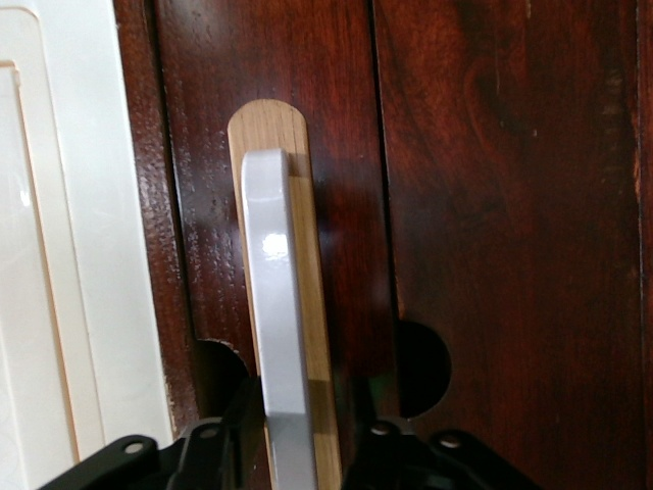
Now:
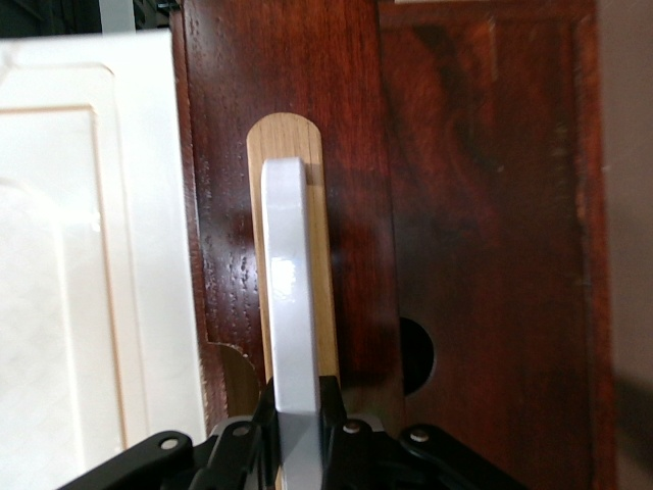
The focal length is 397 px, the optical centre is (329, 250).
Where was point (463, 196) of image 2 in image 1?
[487, 169]
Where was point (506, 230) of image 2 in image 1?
[541, 210]
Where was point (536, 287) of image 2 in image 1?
[578, 281]
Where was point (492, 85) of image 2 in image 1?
[525, 23]
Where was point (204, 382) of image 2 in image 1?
[171, 403]
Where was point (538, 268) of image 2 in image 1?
[580, 258]
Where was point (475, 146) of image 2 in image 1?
[503, 104]
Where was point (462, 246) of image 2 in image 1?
[486, 232]
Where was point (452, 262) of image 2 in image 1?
[473, 253]
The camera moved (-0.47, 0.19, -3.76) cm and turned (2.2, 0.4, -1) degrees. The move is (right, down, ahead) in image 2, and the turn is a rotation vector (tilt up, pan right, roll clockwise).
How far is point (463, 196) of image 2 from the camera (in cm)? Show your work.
In image 1: (487, 169)
Lens distortion: small
Corrected for the turn = (487, 169) rotated by (-2.2, -0.4, 1) degrees = (484, 188)
Disparity in x = 484 - 463 = 21 px
Pixels from centre = 484 - 329 = 155 px
Depth = (focal length * move right - pixels from centre * move ahead) / disparity = (397 * (-0.47) - 155 * (-3.76)) / 21 = (-186.59 - (-582.8)) / 21 = 396.21 / 21 = 18.9 cm
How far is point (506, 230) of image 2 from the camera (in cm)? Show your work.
In image 1: (541, 210)
Lens distortion: small
Corrected for the turn = (541, 210) rotated by (-2.2, -0.4, 1) degrees = (537, 229)
Disparity in x = 537 - 506 = 31 px
Pixels from centre = 537 - 329 = 208 px
Depth = (focal length * move right - pixels from centre * move ahead) / disparity = (397 * (-0.47) - 208 * (-3.76)) / 31 = (-186.59 - (-782.08)) / 31 = 595.49 / 31 = 19.2 cm
